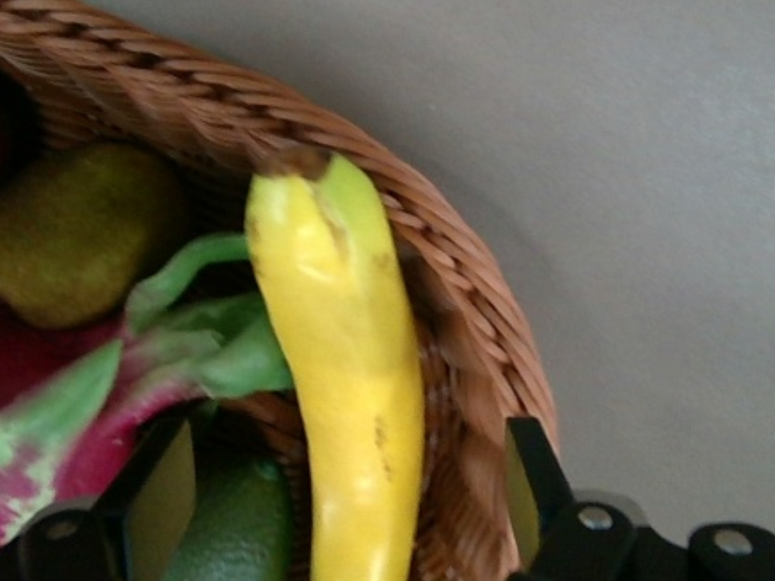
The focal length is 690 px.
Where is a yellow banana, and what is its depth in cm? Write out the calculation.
Pixel: (345, 370)
Edges: (296, 390), (422, 367)
Size in pixels = sqrt((422 - 296)**2 + (390 - 367)**2) = 128 px
Actual size ~ 3.7 cm
Depth = focal length * actual size / size in pixels = 690 * 3.7 / 128 = 19.9 cm
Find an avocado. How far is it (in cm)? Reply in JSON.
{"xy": [221, 546], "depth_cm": 22.0}
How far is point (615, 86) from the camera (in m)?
0.24
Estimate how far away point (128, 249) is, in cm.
22.0
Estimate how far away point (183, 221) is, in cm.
24.0
